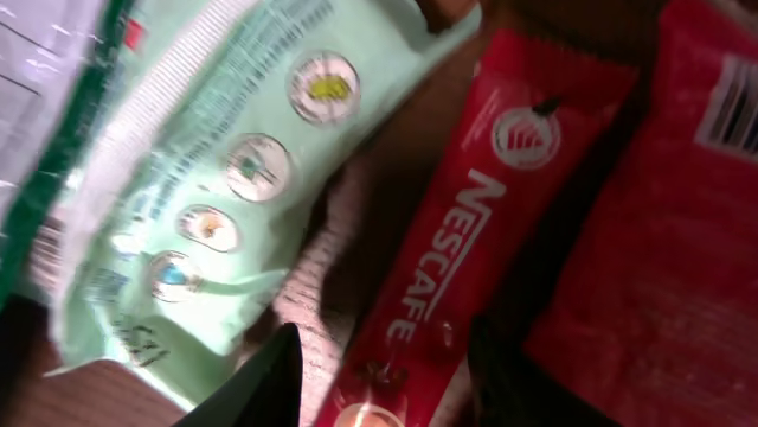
Prompt: If you slide a card upward over the picture from the bottom, which of the packet at (538, 112) or the red snack pouch at (646, 331) disappears sooner?
Response: the red snack pouch

Prompt: If a grasp were aimed at the exact centre of this view, on which side of the red snack pouch at (646, 331) would the gripper close, left or right?
Response: left

